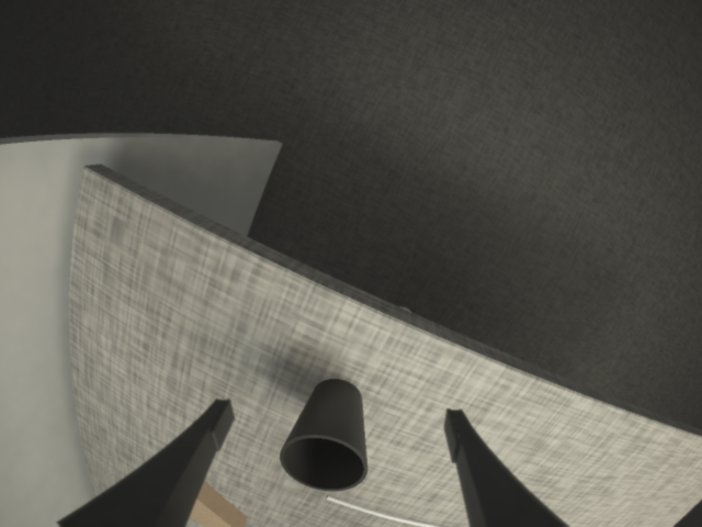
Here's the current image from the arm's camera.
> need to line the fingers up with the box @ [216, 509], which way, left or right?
Left
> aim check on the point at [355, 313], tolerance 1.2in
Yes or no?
No
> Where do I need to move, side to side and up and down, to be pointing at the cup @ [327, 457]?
Left 1.2in; down 6.5in
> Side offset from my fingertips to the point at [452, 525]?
Right 4.3in
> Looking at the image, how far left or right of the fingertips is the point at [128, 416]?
Left 11.9in
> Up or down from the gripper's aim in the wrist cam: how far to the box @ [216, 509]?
Down 13.2in
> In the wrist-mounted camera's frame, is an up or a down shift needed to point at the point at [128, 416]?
Down
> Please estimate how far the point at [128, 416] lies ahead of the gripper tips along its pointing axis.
7.8in
